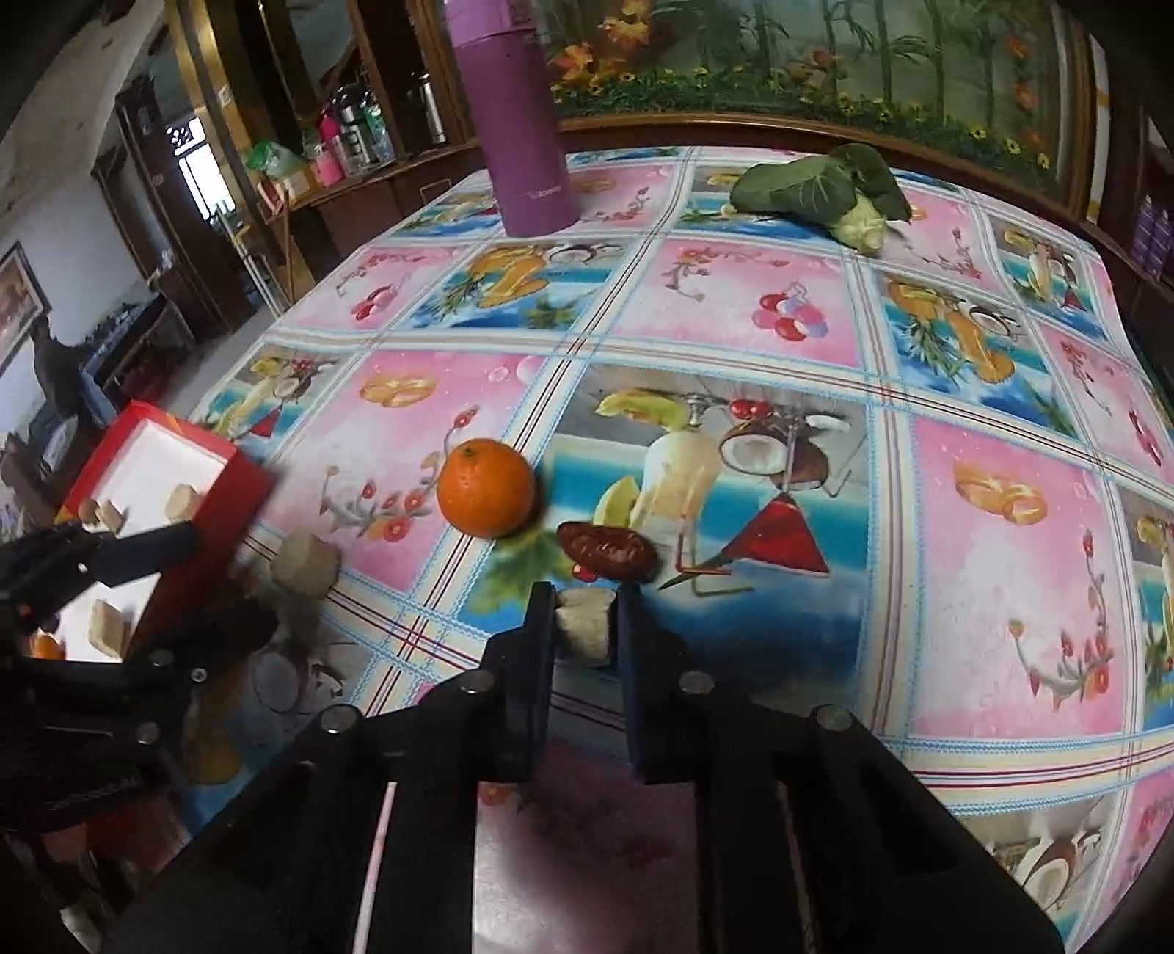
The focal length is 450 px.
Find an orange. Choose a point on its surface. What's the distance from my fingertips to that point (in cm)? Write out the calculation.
Where the fingertips would meet: pixel (585, 609), depth ≈ 12.9 cm
Orange: pixel (486, 486), depth ≈ 13.7 cm
Forward = object depth − fingertip depth = 13.7 − 12.9 = 0.8 cm
Right of the fingertips ≈ -3.0 cm
Down from the fingertips ≈ -3.6 cm
Straight-line distance = √(forward² + right² + down²) = √(0.8² + (-3.0)² + (-3.6)²) = 4.8 cm
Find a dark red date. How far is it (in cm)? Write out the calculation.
Pixel: (607, 552)
Edge pixels: (559, 545), (660, 561)
Size in pixels = √((660 − 559)² + (561 − 545)²) = 102 px
Real size ≈ 3.2 cm
Depth = focal length × real size / size in pixels = 450 × 3.2 / 102 = 14.1 cm
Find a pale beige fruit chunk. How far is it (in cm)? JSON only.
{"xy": [585, 637], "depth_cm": 10.9}
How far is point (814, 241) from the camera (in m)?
0.26
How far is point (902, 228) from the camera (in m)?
0.26
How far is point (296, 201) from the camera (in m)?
1.28
